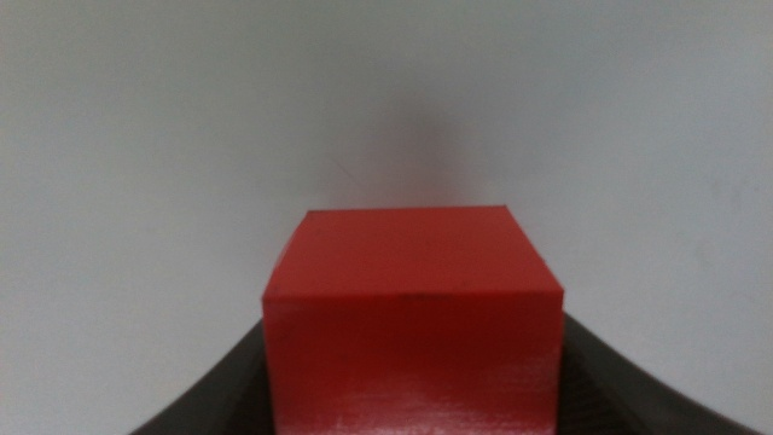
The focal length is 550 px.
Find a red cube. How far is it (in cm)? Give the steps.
Pixel: (412, 317)
Endpoints: (263, 320), (562, 320)
Size in pixels = 562 - 263 = 299 px
Actual size ~ 5.2 cm
Distance = focal length * actual size / size in pixels = 550 * 5.2 / 299 = 9.6 cm
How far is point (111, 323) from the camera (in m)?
0.157
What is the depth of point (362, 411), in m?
0.095
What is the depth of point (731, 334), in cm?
16.5
